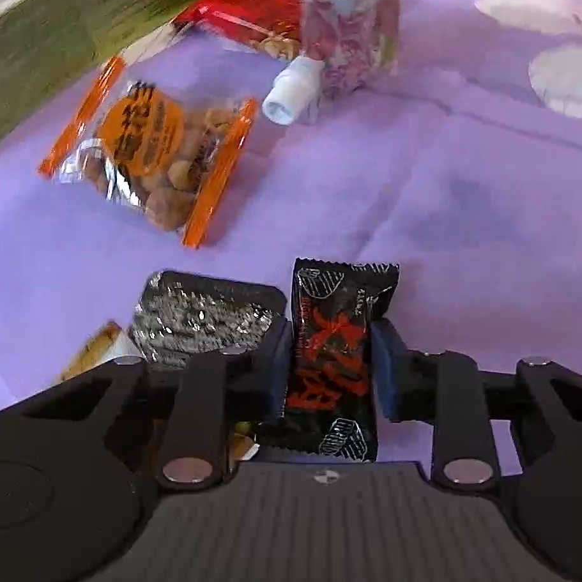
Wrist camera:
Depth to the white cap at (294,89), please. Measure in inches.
7.7in
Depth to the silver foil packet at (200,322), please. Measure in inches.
6.7in
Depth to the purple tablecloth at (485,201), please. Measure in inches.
8.0in
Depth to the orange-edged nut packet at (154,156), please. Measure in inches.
7.8in
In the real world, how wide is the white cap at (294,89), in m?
0.019m
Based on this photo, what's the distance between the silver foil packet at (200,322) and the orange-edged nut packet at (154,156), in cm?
7.7cm
